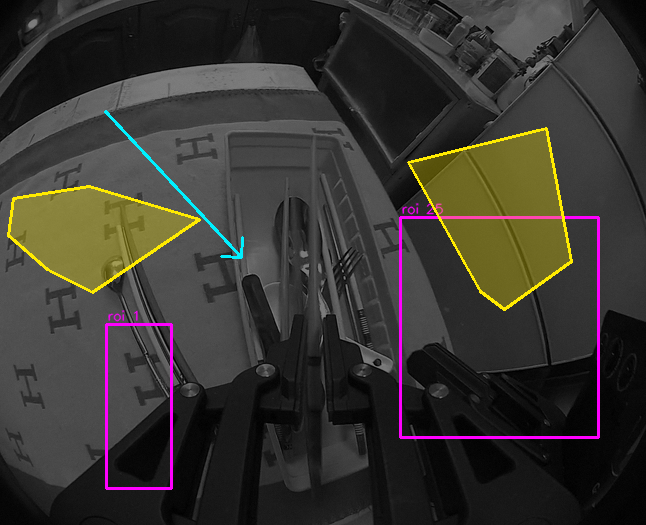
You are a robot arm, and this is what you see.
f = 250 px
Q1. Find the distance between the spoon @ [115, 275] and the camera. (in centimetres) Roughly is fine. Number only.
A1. 16

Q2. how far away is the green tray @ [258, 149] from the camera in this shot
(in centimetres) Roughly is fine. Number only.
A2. 23

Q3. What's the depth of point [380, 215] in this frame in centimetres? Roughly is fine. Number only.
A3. 28

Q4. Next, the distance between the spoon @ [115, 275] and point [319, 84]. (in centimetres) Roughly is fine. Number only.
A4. 106

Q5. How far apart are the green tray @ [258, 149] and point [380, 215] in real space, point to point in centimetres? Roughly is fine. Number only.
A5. 15

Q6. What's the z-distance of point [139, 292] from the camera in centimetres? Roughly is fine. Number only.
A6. 17

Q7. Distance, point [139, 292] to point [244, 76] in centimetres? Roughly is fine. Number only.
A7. 35

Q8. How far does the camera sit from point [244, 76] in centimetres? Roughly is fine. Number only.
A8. 32

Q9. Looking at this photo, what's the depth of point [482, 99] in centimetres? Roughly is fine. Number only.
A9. 43

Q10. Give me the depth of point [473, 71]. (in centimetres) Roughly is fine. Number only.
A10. 48

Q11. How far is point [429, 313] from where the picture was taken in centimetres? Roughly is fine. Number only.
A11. 25

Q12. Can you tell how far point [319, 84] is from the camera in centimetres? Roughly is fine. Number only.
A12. 89

